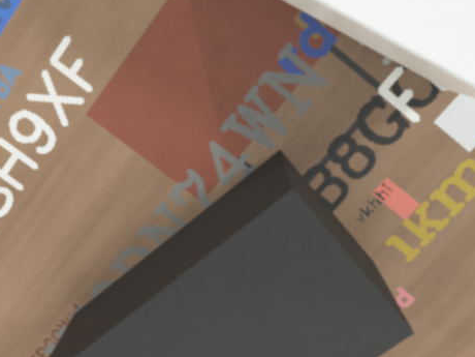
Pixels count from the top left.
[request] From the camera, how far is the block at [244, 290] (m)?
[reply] 0.118
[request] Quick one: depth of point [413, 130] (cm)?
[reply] 14.7
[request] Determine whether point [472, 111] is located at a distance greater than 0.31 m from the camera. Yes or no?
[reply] no
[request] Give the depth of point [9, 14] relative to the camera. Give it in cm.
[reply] 13.9
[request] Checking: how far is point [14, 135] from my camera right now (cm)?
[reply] 14.7
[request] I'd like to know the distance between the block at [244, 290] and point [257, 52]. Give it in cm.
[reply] 6.2
